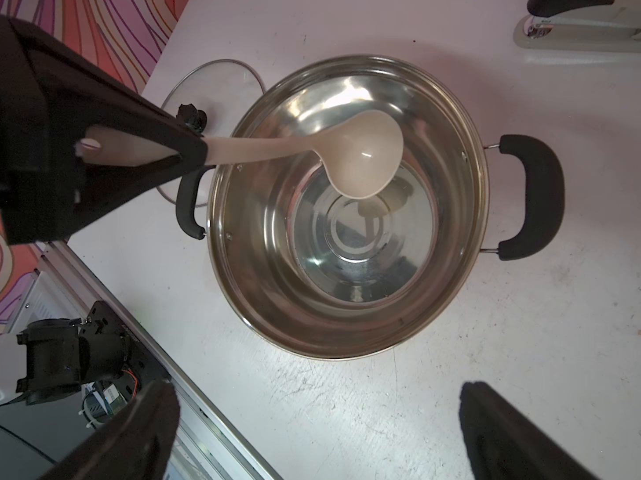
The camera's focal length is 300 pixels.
The spoon @ [357, 148]: how far in front of the fingers, along the direction the hand points? Answer in cm. No need to be exact. -> 25 centimetres
Estimate the straight-line distance from the gripper tips to the stapler @ [591, 11]. Answer in cm. No need to be exact. -> 40 centimetres
Robot, how far are your fingertips from the steel pot @ [339, 272]? Answer in cm. No need to be exact. -> 27 centimetres
Please state the horizontal and vertical adjustment that aligns the gripper's axis with the spoon @ [357, 148]. Answer in cm. No need to be exact. -> right 3 centimetres and up 2 centimetres
